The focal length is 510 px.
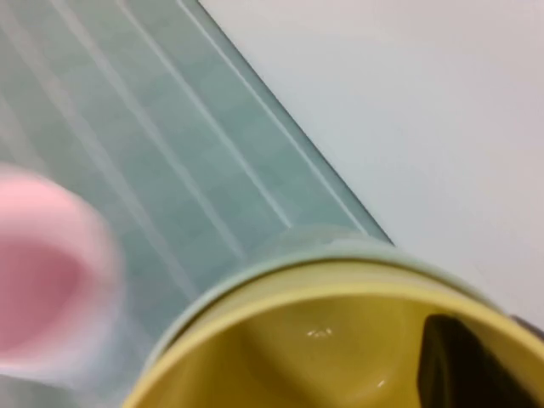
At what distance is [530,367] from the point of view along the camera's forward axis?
9.5 centimetres

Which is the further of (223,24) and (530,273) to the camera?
(223,24)

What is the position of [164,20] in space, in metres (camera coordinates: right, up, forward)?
(-0.082, 0.155, 0.421)

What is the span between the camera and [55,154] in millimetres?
360

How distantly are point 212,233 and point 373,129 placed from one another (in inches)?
4.88

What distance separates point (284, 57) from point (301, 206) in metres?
0.104

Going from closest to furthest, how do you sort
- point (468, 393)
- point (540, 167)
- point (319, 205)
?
1. point (468, 393)
2. point (540, 167)
3. point (319, 205)

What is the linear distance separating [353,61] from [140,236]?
0.563 feet

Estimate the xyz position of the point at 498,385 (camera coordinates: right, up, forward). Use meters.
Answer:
(0.037, -0.028, 0.083)

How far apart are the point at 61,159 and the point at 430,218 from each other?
24.9 centimetres

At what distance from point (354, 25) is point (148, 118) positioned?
17.3 cm

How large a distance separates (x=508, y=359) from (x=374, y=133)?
0.726 ft

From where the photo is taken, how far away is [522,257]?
0.262 metres

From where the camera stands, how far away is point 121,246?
331 millimetres

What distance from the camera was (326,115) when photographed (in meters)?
0.343

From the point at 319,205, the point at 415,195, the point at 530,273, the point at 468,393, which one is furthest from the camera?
the point at 319,205

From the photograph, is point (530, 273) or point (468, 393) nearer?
point (468, 393)

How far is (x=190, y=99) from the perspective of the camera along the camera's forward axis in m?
0.392

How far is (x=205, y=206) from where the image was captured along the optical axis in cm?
35.2

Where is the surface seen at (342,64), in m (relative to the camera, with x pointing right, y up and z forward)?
(0.045, 0.086, 0.301)

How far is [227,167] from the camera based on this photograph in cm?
36.9

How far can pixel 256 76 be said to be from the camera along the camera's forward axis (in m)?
0.404

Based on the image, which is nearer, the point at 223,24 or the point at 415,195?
the point at 415,195
